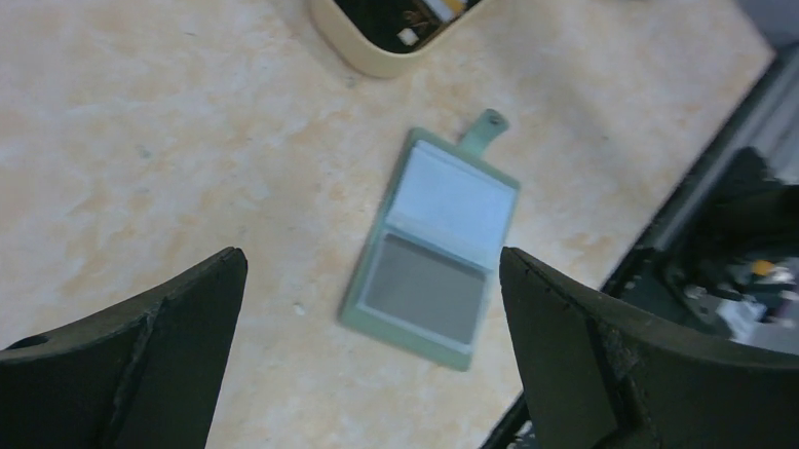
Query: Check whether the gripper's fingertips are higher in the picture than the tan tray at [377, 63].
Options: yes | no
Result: no
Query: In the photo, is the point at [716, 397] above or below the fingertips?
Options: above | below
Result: below
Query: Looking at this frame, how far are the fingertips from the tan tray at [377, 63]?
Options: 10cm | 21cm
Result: 21cm
